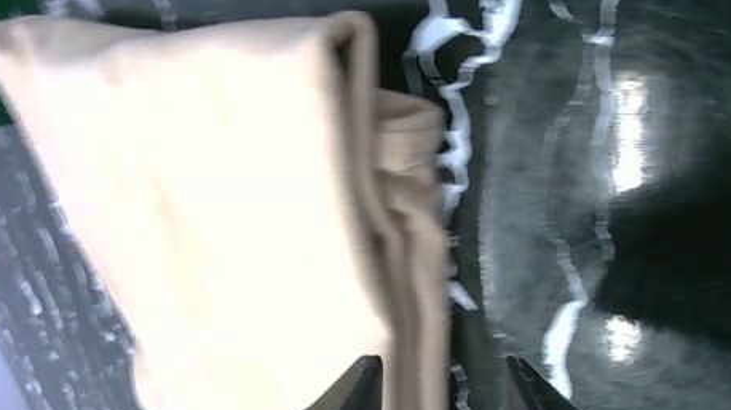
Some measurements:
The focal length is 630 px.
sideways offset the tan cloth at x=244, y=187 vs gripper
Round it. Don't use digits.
Left by six centimetres.
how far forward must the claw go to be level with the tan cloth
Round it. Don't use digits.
Six centimetres.
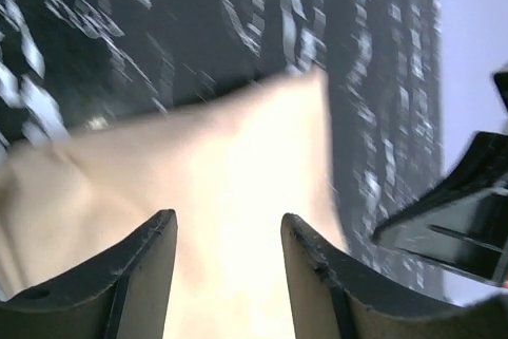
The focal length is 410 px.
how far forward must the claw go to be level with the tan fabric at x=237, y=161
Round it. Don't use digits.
Seven centimetres.
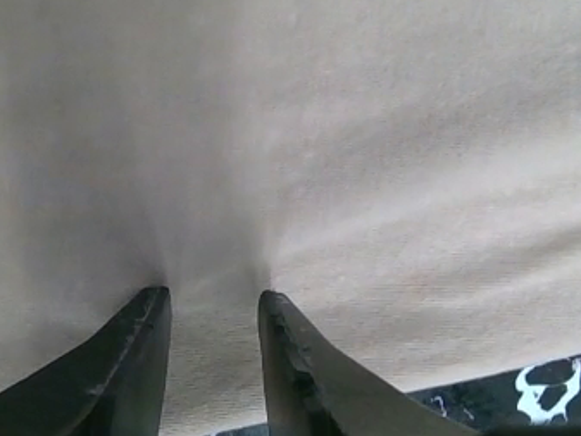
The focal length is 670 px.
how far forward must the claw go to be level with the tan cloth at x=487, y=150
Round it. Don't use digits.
Three centimetres.
